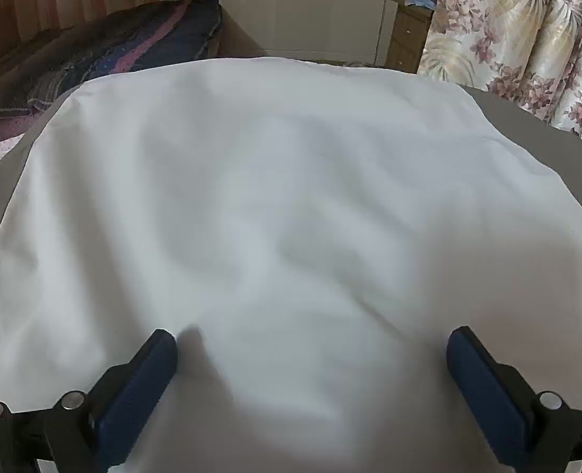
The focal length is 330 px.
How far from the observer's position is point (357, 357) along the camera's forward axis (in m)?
0.104

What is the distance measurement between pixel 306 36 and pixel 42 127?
231.8 cm

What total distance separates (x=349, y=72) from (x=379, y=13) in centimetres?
230.9

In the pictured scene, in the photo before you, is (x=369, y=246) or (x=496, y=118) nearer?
(x=369, y=246)

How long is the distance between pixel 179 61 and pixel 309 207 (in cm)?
106.2

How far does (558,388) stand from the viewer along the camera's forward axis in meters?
0.091

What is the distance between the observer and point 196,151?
166 millimetres

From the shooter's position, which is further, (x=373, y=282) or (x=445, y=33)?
(x=445, y=33)

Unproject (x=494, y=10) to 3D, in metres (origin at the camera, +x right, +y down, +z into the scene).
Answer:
(0.236, -0.271, 0.263)

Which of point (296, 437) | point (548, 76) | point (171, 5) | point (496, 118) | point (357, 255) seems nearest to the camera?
point (296, 437)

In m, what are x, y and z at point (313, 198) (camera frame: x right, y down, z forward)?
(0.010, -0.018, 0.149)

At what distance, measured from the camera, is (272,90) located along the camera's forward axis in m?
0.208

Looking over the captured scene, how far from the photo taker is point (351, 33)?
203.9 cm

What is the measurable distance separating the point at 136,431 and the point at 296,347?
59mm

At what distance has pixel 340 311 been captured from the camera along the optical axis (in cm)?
11.5

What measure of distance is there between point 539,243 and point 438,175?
7.1 centimetres

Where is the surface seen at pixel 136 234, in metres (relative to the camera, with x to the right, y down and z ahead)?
(-0.067, -0.001, 0.131)

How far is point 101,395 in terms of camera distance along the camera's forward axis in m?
0.067

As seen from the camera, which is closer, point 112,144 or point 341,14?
point 112,144

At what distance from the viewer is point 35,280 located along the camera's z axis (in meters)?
0.110

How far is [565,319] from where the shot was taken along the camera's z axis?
0.110m

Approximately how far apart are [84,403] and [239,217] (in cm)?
9.7

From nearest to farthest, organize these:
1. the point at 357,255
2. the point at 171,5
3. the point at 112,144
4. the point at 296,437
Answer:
1. the point at 296,437
2. the point at 357,255
3. the point at 112,144
4. the point at 171,5
